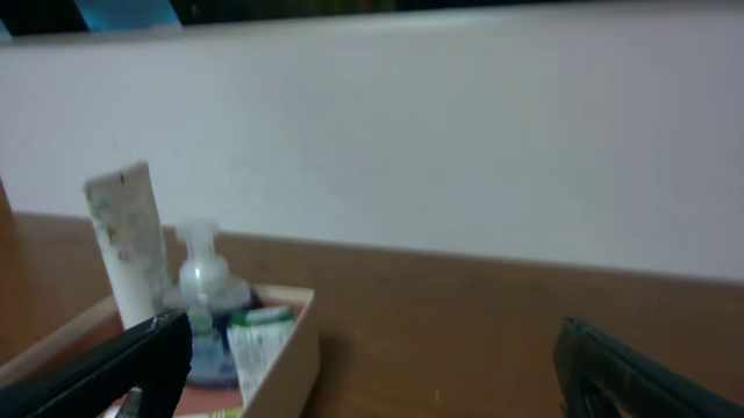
1. Looking at the image, is the bottle at <210, 295> situated on the gripper's left or right?
left
2. The bottle at <210, 295> — how far ahead of the fingertips along the approach axis? Report lengths in cm. Digits only.
19.2
